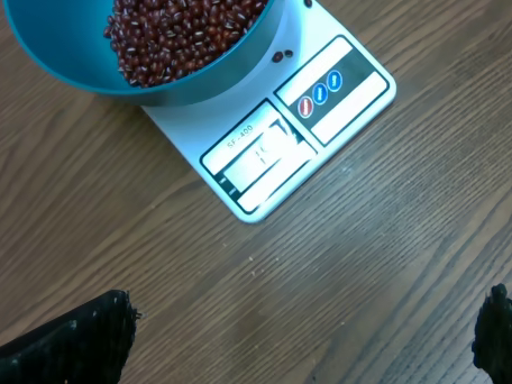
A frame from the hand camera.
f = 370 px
**Homework: in the wrist camera image, how far above or below the gripper axis is the blue bowl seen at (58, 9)?**
7.0 cm up.

**How much left-right adjustment before the fingers are lined up with the white scale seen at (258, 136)?**
3.8 cm to the left.

**Which way should the end effector shift to line up with the blue bowl, left or right?**
Left.

**If the hand keeps moving straight where it points, how far until the fingertips are level with the white scale?**
18.2 cm.

**Tell me how much farther the gripper must advance to line up with the blue bowl.**
18.8 cm.

